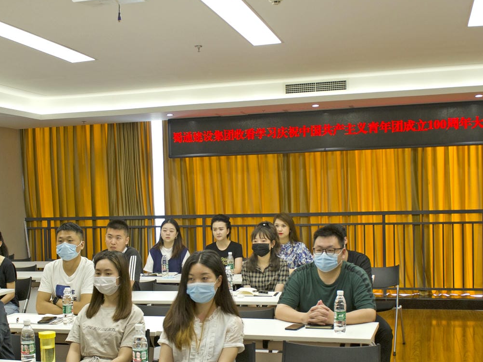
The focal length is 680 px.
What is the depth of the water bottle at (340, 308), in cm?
383.6
